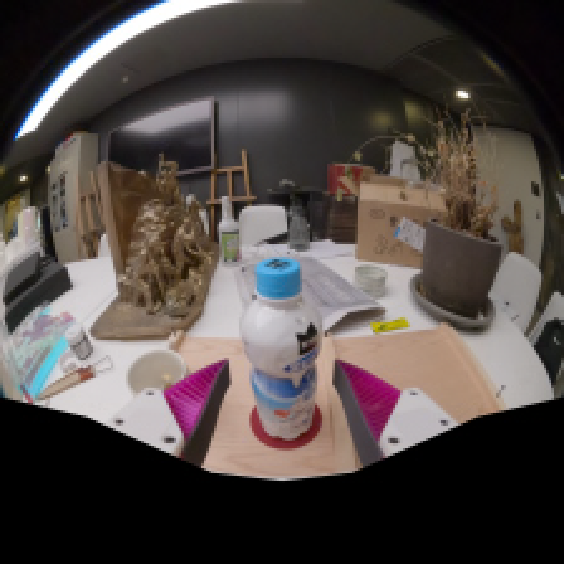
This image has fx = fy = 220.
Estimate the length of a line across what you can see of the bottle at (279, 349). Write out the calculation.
Physical size ≈ 5.1 cm
Opposite edges: (245, 349), (318, 349)
Size in the image = 318 - 245 = 73 px
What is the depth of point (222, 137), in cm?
193.4
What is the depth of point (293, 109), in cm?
182.9
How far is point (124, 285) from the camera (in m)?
0.440
